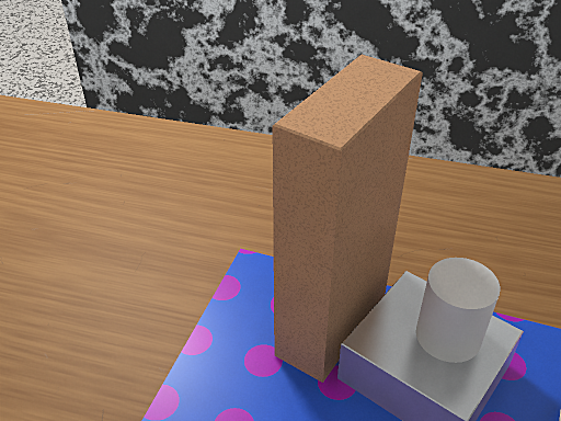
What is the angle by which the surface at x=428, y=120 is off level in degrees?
90 deg
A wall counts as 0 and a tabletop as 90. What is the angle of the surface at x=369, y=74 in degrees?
90 deg
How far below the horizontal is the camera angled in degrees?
41 deg
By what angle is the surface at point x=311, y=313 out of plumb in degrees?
0 deg
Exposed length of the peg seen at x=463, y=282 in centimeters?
3.9cm
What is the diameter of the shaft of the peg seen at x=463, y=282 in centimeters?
3.1cm
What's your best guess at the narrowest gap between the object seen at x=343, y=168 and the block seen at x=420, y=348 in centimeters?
0.5cm
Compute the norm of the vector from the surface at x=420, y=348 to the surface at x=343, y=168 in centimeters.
11.5cm
